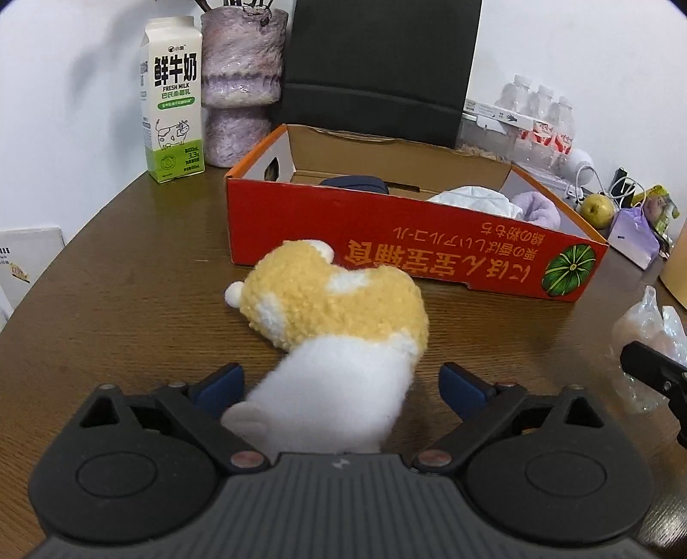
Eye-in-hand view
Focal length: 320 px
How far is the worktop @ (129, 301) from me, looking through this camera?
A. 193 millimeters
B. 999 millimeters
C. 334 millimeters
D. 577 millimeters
A
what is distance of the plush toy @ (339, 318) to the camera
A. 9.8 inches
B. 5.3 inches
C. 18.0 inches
B
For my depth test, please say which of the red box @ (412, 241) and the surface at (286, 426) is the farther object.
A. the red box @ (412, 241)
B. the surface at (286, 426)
A
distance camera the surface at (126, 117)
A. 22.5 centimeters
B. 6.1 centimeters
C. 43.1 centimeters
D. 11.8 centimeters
C
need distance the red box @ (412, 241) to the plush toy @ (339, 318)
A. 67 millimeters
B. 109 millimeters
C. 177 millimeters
B
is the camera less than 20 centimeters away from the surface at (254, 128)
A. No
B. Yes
A
